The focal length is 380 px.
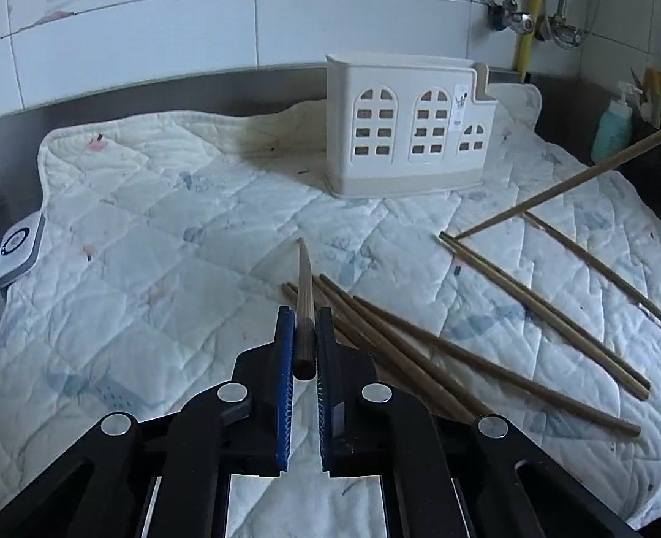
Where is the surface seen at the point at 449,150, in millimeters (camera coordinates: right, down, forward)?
(131, -125, 382)

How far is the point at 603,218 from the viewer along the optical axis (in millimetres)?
372

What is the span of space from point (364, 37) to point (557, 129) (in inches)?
17.75

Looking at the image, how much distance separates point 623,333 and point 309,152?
41.2 cm

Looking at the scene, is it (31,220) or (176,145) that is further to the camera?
(176,145)

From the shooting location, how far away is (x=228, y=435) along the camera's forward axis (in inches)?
2.75

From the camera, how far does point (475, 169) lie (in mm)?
414

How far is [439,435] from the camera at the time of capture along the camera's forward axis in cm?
7.0

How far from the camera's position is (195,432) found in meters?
0.064

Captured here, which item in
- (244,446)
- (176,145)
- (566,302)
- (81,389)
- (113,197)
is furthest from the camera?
(176,145)

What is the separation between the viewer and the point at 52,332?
0.226m

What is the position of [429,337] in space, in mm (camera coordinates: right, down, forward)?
(67, 47, 248)

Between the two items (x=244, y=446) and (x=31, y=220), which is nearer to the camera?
(x=244, y=446)

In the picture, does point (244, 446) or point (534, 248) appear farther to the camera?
point (534, 248)

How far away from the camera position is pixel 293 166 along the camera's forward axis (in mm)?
439

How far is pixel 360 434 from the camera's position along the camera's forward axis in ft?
0.236

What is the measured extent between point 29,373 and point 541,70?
2.721ft

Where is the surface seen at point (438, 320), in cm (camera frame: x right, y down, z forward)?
(7.8, 3.8, 26.4)

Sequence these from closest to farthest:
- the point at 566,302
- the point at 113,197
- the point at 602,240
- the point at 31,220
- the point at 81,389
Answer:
the point at 81,389 < the point at 566,302 < the point at 31,220 < the point at 602,240 < the point at 113,197

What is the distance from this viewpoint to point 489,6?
452 mm

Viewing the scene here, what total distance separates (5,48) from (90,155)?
0.201m

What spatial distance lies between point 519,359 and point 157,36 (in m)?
0.495

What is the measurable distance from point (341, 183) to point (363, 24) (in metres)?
0.243
